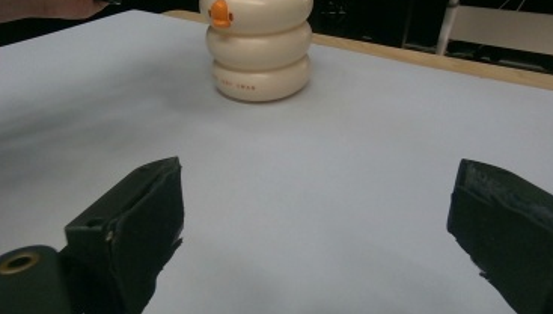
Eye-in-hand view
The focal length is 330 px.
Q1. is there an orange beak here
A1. Yes.

